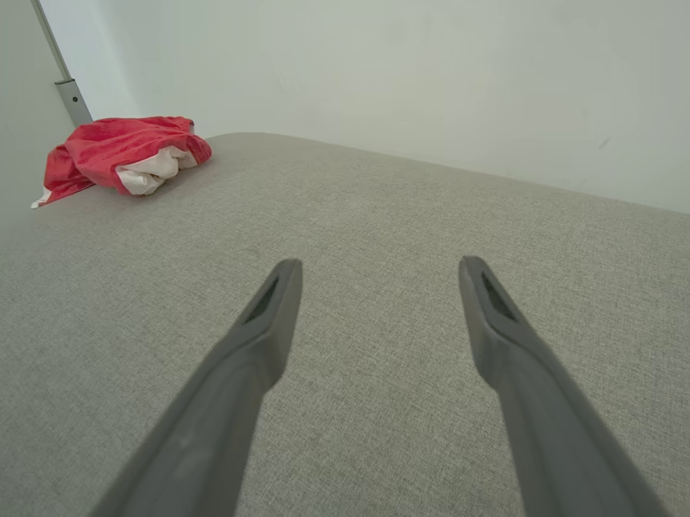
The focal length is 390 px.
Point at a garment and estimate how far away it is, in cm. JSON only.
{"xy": [117, 156], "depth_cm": 38.4}
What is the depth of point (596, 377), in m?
0.209
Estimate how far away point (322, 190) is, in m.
0.400
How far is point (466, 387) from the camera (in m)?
0.208
